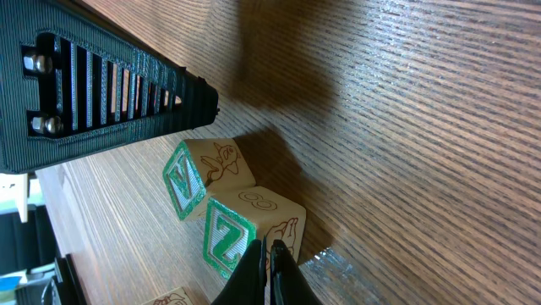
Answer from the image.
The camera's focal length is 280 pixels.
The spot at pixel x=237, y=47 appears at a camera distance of 140 mm.
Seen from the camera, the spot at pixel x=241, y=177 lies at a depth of 132 mm.
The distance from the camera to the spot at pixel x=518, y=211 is 72 mm.
